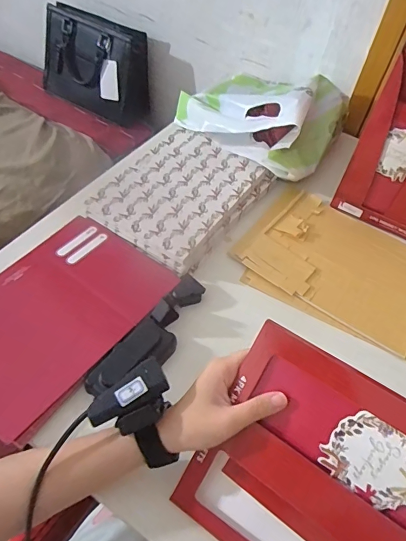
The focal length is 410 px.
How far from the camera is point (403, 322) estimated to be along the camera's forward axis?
524 millimetres

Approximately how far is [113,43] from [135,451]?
0.87 m

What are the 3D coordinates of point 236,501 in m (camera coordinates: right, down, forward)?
(0.030, 0.207, 0.365)

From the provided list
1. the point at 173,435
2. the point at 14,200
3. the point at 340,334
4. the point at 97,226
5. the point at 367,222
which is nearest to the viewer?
the point at 173,435

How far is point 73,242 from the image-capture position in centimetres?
55.3

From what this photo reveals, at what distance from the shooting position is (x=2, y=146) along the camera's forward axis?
852 millimetres

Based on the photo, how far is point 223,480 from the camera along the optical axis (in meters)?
0.37

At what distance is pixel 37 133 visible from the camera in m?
0.88

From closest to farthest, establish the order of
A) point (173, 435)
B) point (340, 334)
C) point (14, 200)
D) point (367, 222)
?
point (173, 435)
point (340, 334)
point (367, 222)
point (14, 200)

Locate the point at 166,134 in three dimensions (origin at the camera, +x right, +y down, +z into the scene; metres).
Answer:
(-0.063, -0.236, 0.704)

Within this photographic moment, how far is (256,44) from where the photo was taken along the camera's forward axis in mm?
811

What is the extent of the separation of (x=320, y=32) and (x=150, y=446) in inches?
29.44

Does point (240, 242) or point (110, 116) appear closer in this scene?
point (240, 242)

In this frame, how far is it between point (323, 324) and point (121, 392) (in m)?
0.29

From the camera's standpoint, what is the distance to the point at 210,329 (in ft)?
1.66

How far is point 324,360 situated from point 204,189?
353mm

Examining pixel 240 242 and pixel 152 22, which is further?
pixel 152 22

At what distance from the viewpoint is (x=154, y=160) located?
2.120 feet

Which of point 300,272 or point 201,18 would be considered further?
point 201,18

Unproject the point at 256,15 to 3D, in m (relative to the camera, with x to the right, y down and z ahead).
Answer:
(0.102, -0.490, 0.783)

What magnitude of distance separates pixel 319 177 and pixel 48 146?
0.56 meters

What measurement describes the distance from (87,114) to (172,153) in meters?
0.47

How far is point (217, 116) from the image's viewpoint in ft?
2.15
